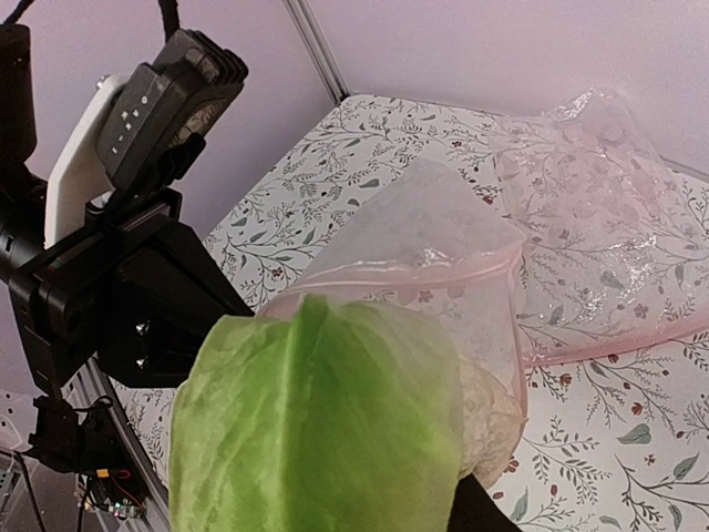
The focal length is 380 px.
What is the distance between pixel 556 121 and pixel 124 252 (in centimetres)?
50.2

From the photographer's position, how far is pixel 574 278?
1.153 ft

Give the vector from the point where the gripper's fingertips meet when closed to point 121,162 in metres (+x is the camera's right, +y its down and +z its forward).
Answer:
(-0.073, -0.083, 0.004)

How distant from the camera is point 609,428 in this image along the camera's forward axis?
26.0 cm

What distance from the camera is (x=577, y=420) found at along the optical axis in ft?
0.91

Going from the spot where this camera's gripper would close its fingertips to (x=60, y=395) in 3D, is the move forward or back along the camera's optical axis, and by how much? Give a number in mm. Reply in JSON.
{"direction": "forward", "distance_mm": 21}

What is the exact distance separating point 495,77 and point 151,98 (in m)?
0.55

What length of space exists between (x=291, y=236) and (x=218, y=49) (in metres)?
0.45

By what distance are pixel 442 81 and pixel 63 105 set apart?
1.976 ft

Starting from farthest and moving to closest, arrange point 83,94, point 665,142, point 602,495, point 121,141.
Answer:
point 83,94 → point 665,142 → point 602,495 → point 121,141

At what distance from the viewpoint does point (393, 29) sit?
1.788ft

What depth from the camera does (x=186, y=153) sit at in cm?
11.7

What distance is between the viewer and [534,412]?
0.973 ft

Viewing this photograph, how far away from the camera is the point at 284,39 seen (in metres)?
0.63

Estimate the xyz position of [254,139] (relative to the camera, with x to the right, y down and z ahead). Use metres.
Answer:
(-0.194, -0.238, 0.678)

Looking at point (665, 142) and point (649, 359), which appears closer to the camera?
point (649, 359)

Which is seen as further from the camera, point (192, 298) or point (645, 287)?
point (645, 287)

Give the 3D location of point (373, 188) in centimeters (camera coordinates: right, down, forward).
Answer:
(2.6, -10.7, 53.4)

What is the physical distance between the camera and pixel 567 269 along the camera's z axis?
360mm

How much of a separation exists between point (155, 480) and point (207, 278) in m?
0.41

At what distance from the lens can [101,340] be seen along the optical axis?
12.9cm

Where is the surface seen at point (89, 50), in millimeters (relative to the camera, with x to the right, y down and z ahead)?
(-389, -311, 393)

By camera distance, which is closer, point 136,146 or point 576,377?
point 136,146

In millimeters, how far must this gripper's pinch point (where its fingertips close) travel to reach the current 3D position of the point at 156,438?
454

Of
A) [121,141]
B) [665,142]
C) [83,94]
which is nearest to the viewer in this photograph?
[121,141]

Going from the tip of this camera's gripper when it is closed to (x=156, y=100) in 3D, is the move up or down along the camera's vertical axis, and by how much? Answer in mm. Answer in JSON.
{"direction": "up", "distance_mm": 97}

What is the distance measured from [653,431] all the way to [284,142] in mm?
754
